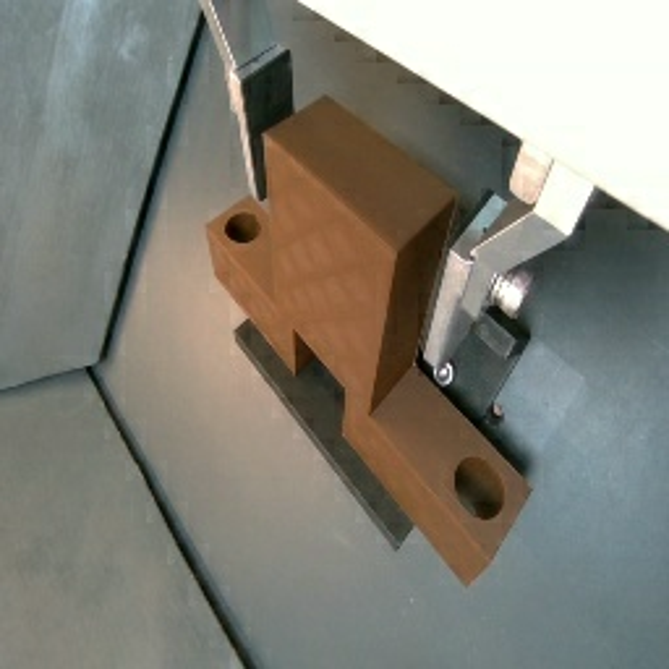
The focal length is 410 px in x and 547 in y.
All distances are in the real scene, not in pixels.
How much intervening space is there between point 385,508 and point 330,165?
0.377ft

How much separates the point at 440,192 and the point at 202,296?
0.209 meters

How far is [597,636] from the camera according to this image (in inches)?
6.67

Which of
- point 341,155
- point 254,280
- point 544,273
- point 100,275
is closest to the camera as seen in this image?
point 341,155

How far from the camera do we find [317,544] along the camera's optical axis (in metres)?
0.244

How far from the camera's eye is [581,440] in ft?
0.562

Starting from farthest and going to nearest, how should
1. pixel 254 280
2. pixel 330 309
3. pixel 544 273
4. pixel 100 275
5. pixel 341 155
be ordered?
pixel 100 275 → pixel 254 280 → pixel 544 273 → pixel 330 309 → pixel 341 155

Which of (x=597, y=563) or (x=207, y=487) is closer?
(x=597, y=563)

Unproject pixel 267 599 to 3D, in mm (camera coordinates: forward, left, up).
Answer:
(266, 39, -131)

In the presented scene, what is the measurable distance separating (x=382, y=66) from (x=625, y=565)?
207 mm

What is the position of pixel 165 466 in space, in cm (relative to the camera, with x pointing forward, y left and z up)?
(31.9, 12.7, -7.8)

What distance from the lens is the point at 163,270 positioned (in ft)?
1.039

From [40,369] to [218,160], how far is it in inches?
8.68

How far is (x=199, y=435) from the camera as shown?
0.976ft

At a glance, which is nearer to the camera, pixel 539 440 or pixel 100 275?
pixel 539 440

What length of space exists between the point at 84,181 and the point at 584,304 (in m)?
0.332

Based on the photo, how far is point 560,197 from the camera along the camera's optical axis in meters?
0.083

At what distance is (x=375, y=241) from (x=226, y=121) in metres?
0.200

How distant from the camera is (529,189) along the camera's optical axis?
9.1cm

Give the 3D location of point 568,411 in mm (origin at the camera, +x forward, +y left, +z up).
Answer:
(174, -104, -25)

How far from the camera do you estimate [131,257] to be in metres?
0.338

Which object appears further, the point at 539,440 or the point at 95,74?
the point at 95,74

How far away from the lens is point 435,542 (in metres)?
0.171
